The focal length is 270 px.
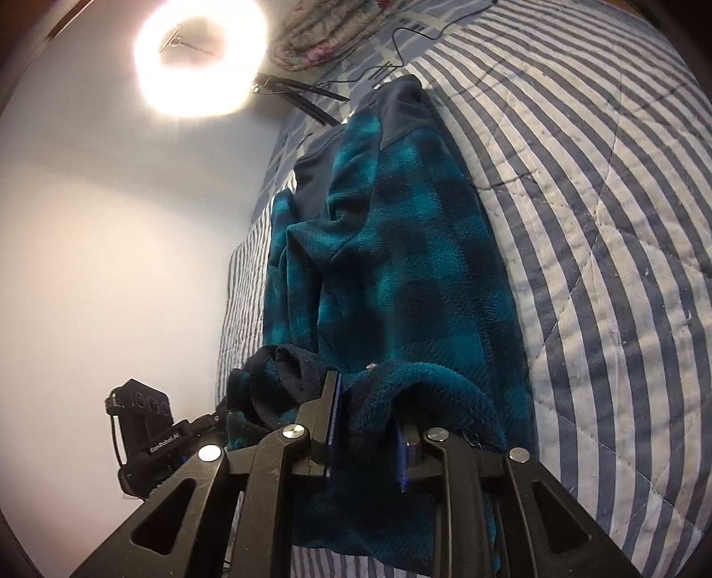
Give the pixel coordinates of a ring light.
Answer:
(200, 58)

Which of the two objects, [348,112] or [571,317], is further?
[348,112]

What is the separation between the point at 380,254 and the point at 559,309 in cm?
11.9

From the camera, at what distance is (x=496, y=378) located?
0.394 feet

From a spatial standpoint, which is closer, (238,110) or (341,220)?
(341,220)

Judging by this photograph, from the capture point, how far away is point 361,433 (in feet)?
0.300

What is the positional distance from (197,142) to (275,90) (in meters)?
0.519

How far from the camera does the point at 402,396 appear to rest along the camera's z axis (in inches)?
3.78

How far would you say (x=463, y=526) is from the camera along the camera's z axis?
0.042 m

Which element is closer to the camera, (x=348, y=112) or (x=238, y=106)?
(x=348, y=112)

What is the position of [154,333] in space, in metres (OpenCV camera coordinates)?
(-0.488, 0.066, 0.539)

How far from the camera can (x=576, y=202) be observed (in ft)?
0.382

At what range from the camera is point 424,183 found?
17.4cm

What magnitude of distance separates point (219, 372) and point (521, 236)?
0.638 meters

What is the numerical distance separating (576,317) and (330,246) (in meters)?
0.180

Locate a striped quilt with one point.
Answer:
(600, 222)

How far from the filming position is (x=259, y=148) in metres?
0.894

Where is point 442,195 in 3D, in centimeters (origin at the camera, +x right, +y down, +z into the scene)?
(5.8, -7.3, 16.5)

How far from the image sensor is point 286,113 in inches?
40.28
